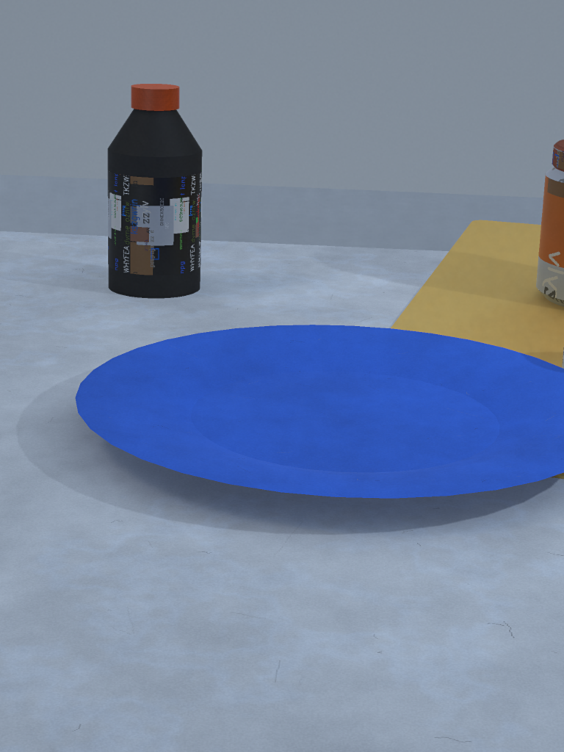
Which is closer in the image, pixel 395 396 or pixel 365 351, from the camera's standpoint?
pixel 395 396

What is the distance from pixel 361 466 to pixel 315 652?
0.162 metres

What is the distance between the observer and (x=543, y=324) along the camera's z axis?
89.3 cm

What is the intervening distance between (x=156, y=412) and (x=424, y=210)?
449.3cm

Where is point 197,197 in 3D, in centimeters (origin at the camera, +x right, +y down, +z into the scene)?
(-5.3, -11.1, 92.8)

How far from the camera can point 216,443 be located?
664 millimetres

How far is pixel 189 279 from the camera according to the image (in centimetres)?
93.5

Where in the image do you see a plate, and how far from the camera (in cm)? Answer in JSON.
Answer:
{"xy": [333, 410], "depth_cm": 71.3}

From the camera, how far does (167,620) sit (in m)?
0.510

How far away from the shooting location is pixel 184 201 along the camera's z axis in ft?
3.007

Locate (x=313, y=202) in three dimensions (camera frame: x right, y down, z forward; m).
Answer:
(0.109, -0.607, 5.185)

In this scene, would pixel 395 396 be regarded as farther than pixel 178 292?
No

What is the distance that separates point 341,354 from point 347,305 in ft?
0.463

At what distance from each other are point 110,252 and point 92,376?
0.230 metres

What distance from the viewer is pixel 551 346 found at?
2.774ft

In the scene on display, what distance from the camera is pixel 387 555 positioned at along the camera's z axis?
1.859ft

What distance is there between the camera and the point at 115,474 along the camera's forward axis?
2.097ft

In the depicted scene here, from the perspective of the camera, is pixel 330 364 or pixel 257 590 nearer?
pixel 257 590
